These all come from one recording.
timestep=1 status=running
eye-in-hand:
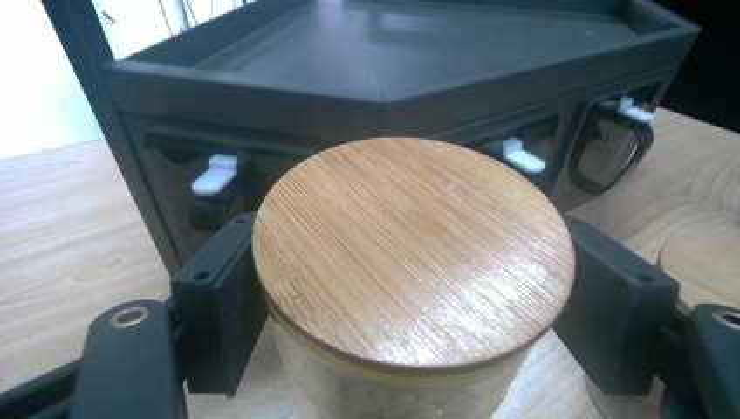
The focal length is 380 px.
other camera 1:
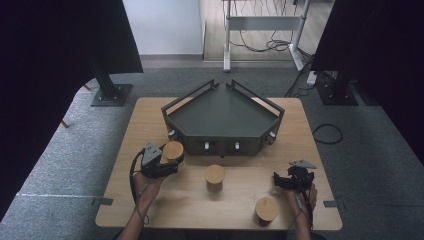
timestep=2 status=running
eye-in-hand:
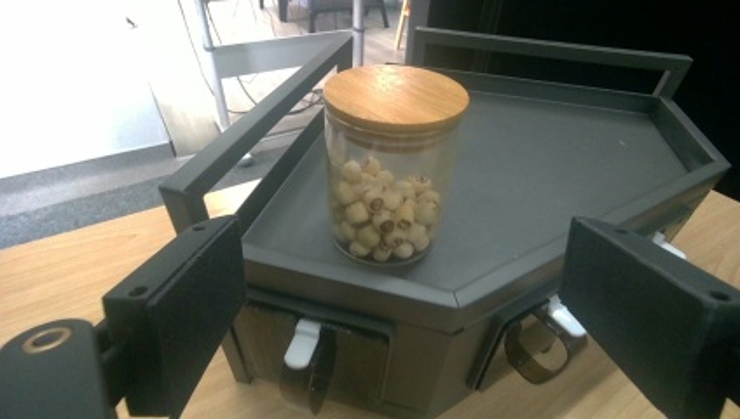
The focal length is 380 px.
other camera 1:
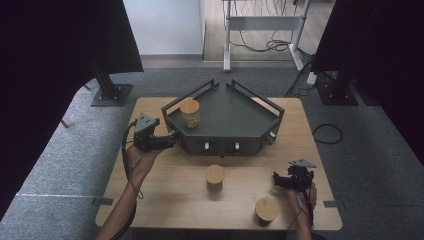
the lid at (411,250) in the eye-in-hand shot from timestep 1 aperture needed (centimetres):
5.9
